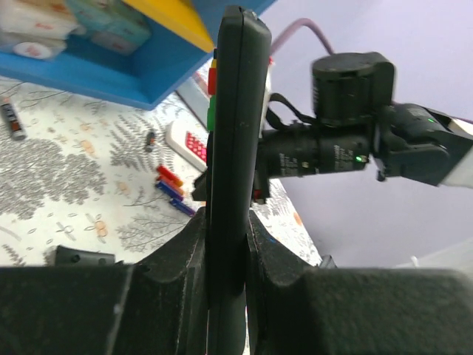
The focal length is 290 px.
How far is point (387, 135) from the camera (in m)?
0.271
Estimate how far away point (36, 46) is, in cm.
28.5
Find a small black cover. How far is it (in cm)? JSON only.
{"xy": [86, 257], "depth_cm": 23.6}
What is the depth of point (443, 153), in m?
0.260
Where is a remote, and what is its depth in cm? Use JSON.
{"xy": [233, 118], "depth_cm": 7.7}
